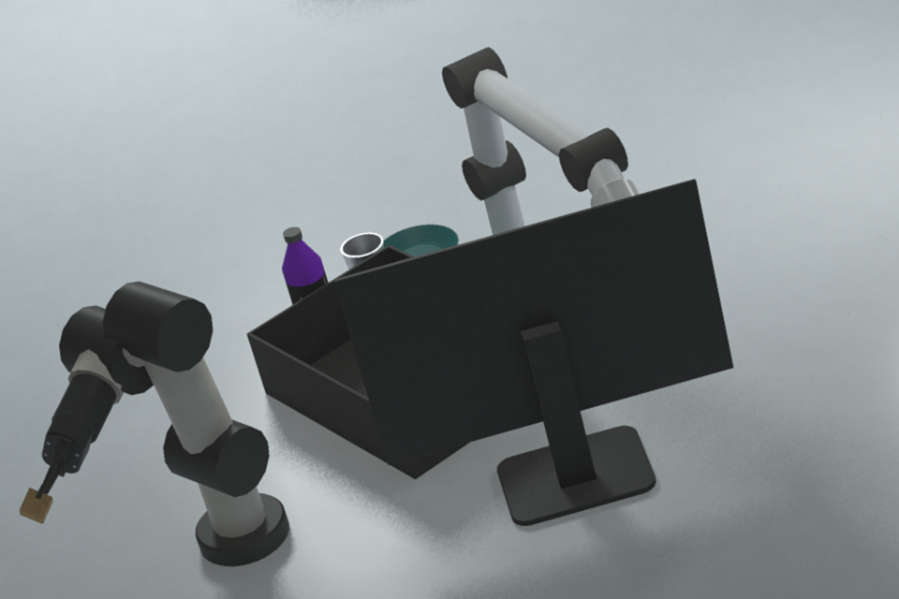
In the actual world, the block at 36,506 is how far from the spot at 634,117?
1.59 metres.
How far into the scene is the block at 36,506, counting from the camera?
3.60 metres.
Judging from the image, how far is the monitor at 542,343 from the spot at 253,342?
0.65 metres.
